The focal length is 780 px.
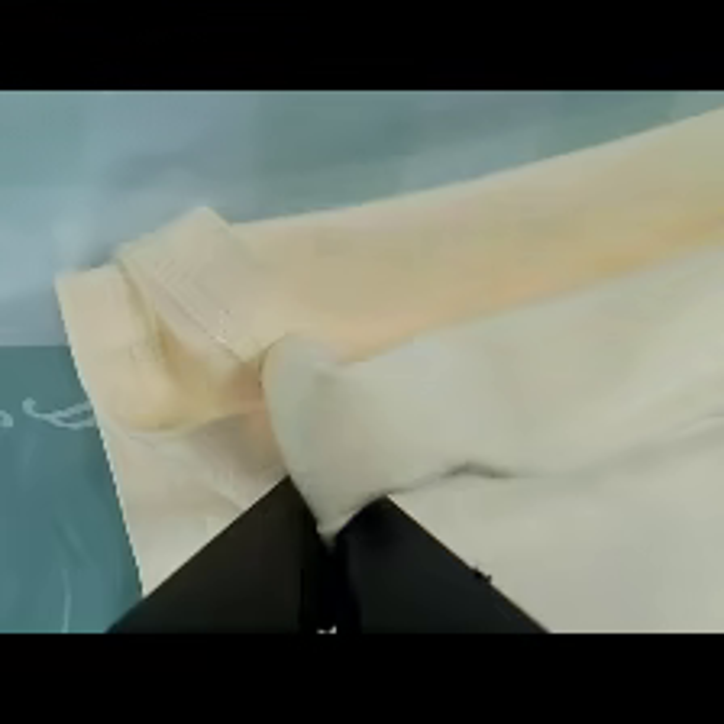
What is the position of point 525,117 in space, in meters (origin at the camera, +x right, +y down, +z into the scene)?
(0.051, -0.070, 0.211)

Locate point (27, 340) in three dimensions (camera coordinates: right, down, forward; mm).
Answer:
(-77, -8, 194)

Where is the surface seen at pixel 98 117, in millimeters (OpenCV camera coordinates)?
(-55, -59, 178)

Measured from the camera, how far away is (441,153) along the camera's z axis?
208 mm

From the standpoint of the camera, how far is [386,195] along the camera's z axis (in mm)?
207

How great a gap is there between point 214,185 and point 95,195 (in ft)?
0.094

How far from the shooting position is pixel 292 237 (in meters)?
0.196

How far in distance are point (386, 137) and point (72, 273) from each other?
0.086 m

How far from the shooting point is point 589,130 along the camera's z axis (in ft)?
0.716

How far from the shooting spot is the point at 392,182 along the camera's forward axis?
0.207 metres

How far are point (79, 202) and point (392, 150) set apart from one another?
0.080 metres

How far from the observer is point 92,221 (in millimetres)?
187

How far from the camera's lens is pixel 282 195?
7.82 inches

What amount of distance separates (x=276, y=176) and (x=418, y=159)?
39 mm

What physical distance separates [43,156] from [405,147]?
0.294 ft

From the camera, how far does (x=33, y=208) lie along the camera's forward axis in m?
0.182

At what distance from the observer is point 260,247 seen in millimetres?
195

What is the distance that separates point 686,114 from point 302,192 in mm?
116
